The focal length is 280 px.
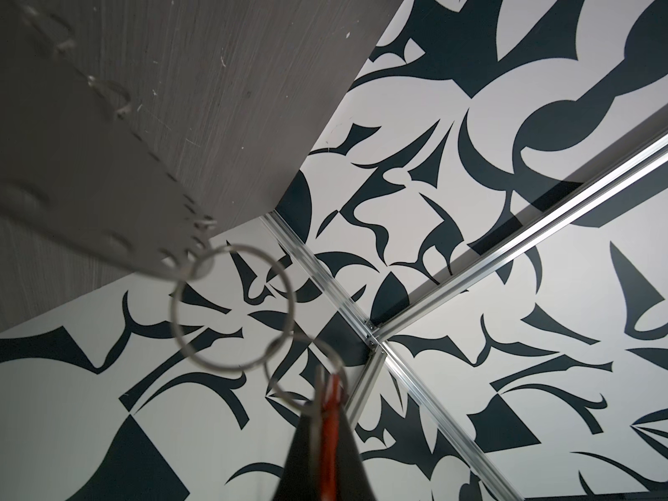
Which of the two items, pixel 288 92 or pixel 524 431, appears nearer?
pixel 288 92

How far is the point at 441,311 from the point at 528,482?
47.7 cm

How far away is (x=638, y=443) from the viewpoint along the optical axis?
1.806 feet

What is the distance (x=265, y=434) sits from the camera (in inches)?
19.85

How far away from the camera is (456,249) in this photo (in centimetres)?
58.5

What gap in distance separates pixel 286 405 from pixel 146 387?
0.25 metres

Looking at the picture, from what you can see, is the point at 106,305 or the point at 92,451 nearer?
the point at 92,451

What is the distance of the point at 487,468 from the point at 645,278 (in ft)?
1.88

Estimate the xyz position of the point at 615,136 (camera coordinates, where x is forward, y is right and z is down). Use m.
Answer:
(0.409, 0.397, -0.150)

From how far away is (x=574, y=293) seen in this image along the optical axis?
512 millimetres

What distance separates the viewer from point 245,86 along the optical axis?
0.32 m

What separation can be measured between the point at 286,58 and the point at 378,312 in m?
0.58

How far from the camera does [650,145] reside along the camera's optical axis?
1.262 feet

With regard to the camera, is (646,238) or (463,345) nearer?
(646,238)

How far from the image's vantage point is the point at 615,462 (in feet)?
1.92

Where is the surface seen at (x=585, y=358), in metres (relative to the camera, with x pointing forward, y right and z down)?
(0.542, 0.475, 0.191)

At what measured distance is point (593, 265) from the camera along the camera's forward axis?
482 mm
